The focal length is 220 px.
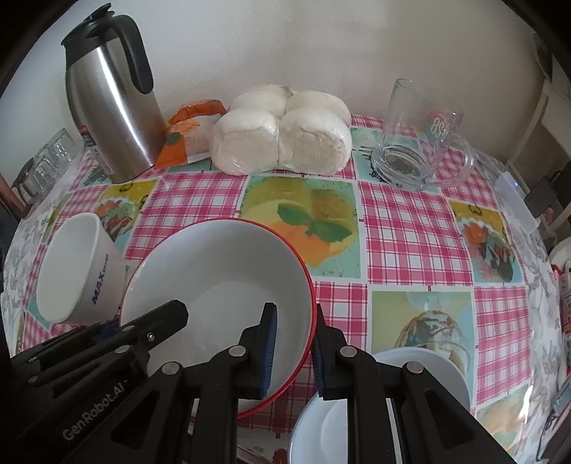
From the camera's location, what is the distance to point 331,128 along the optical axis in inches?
7.01

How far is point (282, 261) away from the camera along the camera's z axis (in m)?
0.125

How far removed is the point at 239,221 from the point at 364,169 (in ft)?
0.608

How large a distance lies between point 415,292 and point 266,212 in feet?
0.516

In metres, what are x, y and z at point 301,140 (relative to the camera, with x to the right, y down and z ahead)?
(0.012, -0.105, 0.189)

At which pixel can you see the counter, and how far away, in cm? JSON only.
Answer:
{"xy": [407, 228], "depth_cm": 19.8}

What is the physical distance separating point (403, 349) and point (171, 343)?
0.148 metres

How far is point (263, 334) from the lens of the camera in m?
0.089

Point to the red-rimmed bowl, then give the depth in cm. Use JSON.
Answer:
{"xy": [217, 281], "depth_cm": 16.0}

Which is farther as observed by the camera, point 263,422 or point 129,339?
point 263,422

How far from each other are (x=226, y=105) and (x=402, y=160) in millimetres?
331

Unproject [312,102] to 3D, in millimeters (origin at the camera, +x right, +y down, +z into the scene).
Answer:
(24, -157, 192)

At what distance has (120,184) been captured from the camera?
0.250m

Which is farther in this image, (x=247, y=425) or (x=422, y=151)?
(x=422, y=151)

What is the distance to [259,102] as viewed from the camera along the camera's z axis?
0.194 meters

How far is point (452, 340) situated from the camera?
145 mm

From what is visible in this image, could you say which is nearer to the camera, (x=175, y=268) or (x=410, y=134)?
(x=175, y=268)

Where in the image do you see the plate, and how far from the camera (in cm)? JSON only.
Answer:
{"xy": [443, 376], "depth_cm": 9.3}

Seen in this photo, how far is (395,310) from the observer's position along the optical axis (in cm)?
16.2

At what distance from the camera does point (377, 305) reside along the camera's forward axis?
16.5 centimetres
